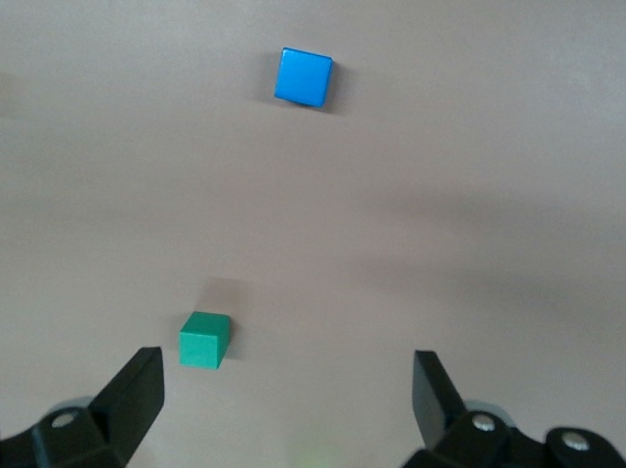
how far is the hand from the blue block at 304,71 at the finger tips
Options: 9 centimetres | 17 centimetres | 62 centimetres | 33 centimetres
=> 33 centimetres
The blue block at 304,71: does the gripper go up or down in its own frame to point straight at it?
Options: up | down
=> up
